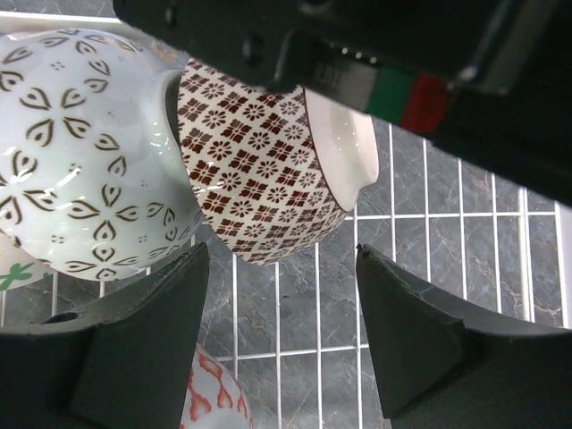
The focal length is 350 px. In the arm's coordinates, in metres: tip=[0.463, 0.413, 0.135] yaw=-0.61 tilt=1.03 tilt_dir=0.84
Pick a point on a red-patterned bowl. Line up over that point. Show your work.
Red-patterned bowl: at (281, 164)
Going straight down, the gripper lands at: (281, 255)
Gap right in the picture ~ -0.004 m
Gap up in the picture ~ 0.034 m
Picture right, in the arm's axes = (cos(yaw), sin(yaw)) = (cos(-0.61), sin(-0.61)) = (0.820, -0.573)
Picture up, in the arm's axes = (-sin(yaw), cos(yaw)) = (0.573, 0.820)
Move = gap right * picture right + gap up * picture up = -0.004 * (0.820, -0.573) + 0.034 * (0.573, 0.820) = (0.016, 0.030) m
Goal = tip + move = (0.463, 0.413) + (0.016, 0.030) = (0.479, 0.443) m
Length of the move = sqrt(0.016**2 + 0.030**2) = 0.034 m
Lined up to begin with (within 0.02 m)? 0.034 >= 0.02, so no
